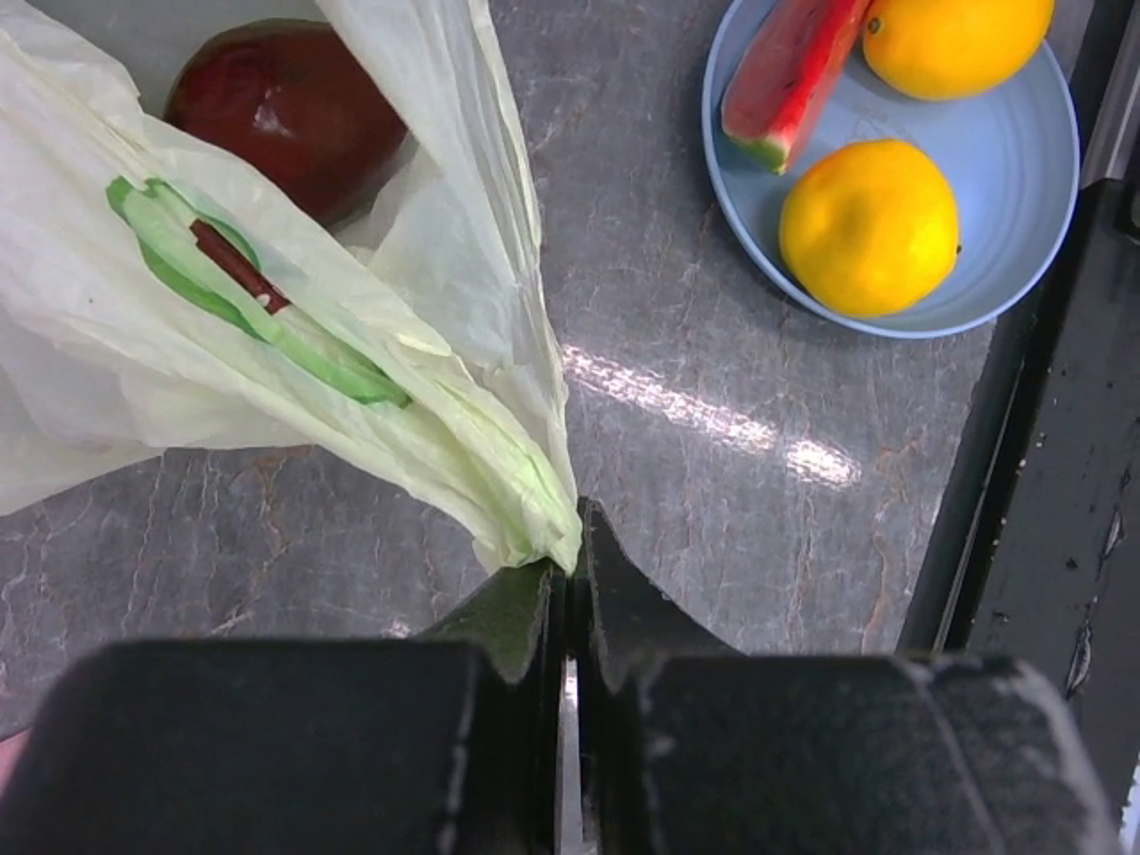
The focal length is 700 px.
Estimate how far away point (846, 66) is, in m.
0.35
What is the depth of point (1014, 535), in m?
0.36
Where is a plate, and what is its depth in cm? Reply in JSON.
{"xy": [1003, 146], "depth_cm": 36.3}
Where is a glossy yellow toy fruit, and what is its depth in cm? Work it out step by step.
Location: (868, 221)
Edge pixels: (823, 158), (917, 299)
Size in pixels = sqrt((917 - 823)**2 + (299 - 158)**2) = 169 px
Real size ~ 7.2 cm
Distance from the camera = focal length * real size / size in pixels = 700 * 7.2 / 169 = 29.8 cm
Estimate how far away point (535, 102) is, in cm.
32.5
